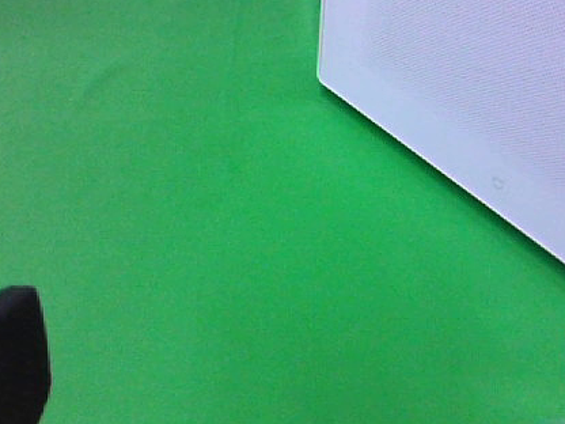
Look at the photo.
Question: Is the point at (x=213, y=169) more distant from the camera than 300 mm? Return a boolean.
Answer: true

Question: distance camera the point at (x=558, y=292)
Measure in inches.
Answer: 15.8 in

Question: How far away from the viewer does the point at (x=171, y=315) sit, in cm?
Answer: 40.0 cm

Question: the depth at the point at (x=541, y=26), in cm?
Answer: 30.6 cm

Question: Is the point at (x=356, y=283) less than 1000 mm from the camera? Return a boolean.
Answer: true

